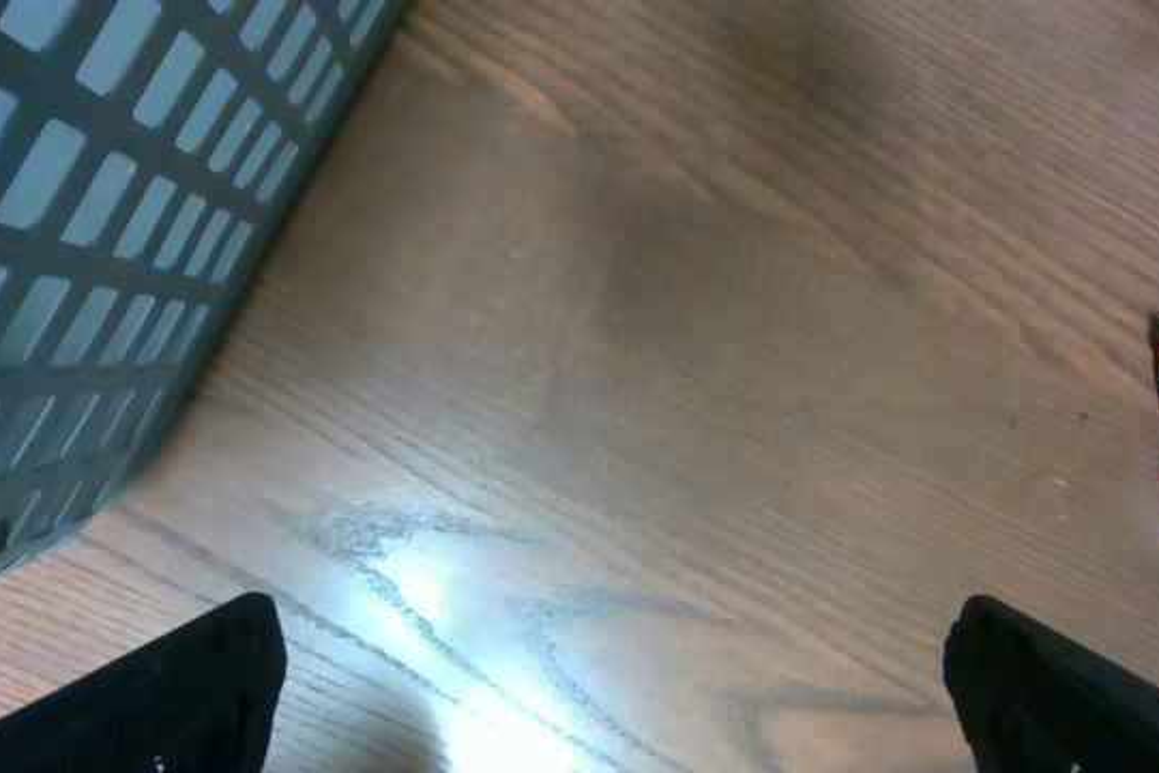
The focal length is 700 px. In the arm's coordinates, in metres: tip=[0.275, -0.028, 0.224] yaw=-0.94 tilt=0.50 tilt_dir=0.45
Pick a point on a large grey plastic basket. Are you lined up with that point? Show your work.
Large grey plastic basket: at (127, 117)
Going straight down, the gripper lands at: (558, 475)
Gap right in the picture ~ -0.116 m
Gap up in the picture ~ 0.104 m
Picture right, in the arm's axes = (cos(yaw), sin(yaw)) = (cos(-0.94), sin(-0.94)) = (0.590, -0.808)
Picture up, in the arm's axes = (-sin(yaw), cos(yaw)) = (0.808, 0.590)
Move = gap right * picture right + gap up * picture up = -0.116 * (0.590, -0.808) + 0.104 * (0.808, 0.590) = (0.016, 0.155) m
New position = tip + move = (0.275, -0.028) + (0.016, 0.155) = (0.291, 0.127) m
Distance to move = sqrt(0.016**2 + 0.155**2) = 0.156 m
Lined up (within 0.02 m)? 0.156 >= 0.02, so no
